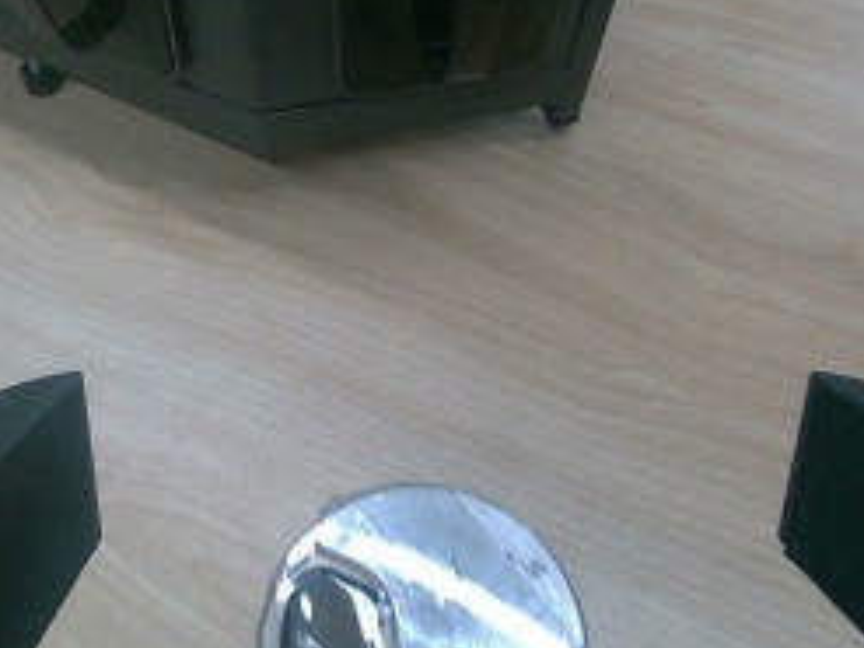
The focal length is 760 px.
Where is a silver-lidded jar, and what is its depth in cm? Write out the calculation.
Location: (425, 628)
Edge pixels: (260, 626), (582, 626)
Apparent size = 582 − 260 = 322 px
Actual size ≈ 5.1 cm
Distance = focal length × actual size ÷ apparent size = 760 × 5.1 ÷ 322 = 12.0 cm
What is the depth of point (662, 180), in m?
0.311
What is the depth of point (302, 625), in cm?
11.9
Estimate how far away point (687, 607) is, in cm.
22.3
